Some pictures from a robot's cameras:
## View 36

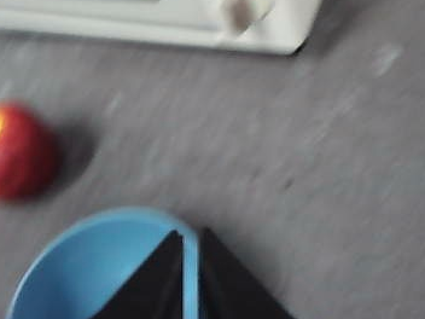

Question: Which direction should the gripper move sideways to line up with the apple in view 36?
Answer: left

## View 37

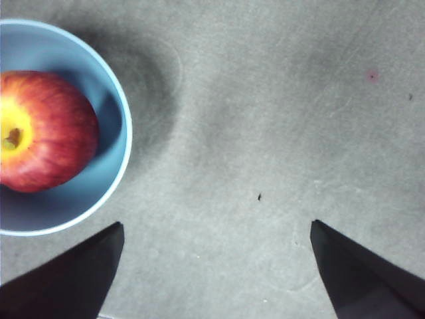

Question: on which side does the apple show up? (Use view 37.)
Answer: left

